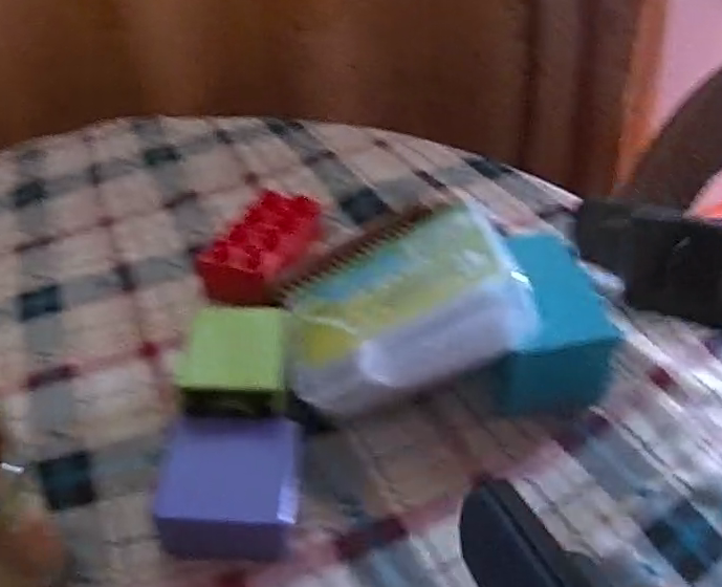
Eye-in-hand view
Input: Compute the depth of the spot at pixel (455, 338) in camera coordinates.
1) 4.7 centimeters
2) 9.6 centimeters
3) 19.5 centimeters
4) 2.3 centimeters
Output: 3
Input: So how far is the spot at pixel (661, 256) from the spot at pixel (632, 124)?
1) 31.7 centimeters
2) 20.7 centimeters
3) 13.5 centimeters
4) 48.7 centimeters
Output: 4
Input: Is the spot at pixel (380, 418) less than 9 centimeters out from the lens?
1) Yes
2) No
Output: 2
